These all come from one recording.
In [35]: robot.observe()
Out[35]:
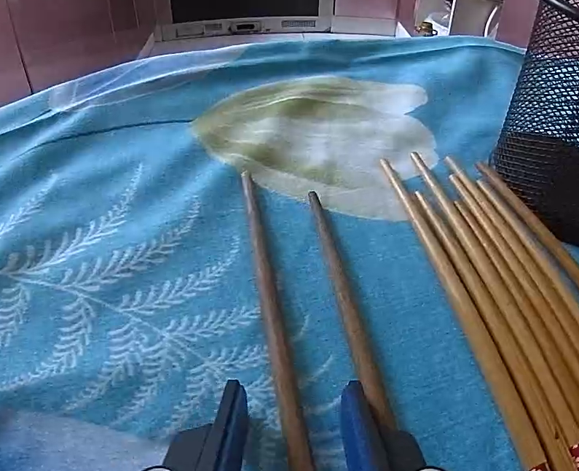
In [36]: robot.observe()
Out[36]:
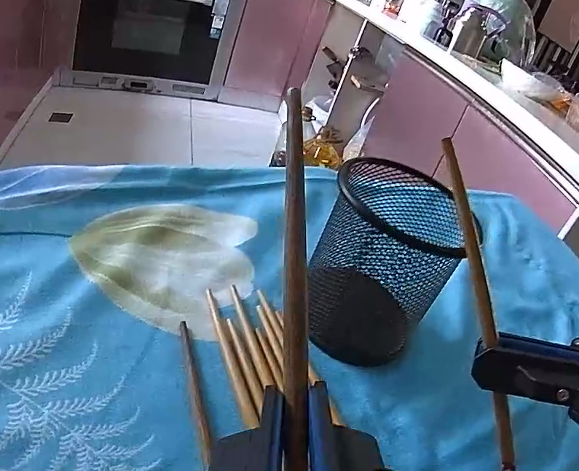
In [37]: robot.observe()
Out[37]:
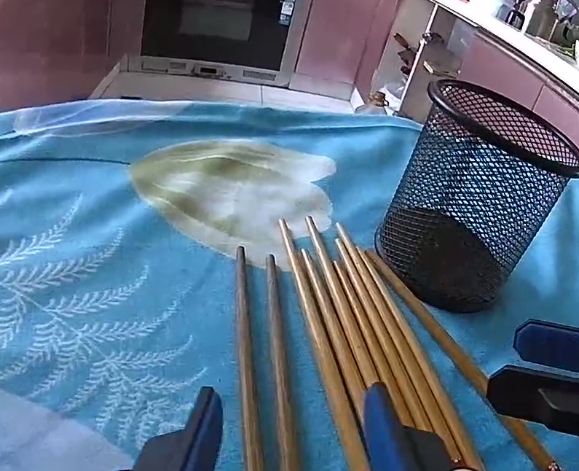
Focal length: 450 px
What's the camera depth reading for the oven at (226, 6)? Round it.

213 cm

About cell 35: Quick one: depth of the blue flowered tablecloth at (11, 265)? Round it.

16 cm

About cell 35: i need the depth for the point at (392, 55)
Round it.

29 cm

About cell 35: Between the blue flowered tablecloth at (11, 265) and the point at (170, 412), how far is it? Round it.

10 cm

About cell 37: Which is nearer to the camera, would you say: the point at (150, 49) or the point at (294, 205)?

the point at (294, 205)

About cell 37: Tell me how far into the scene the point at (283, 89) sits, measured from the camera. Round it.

246 cm

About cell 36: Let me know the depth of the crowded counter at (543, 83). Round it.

97 cm

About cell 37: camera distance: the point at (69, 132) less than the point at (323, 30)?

yep

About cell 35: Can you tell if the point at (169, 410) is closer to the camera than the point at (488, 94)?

yep

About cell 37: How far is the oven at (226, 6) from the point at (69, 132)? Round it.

220 cm

